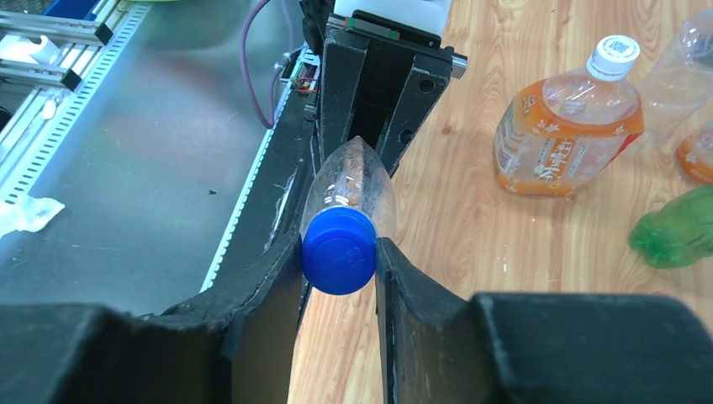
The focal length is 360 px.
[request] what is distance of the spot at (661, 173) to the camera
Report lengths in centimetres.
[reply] 43.3
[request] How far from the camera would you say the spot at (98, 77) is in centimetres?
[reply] 62.5
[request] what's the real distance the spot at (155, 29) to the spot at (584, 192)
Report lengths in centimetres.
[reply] 75.1
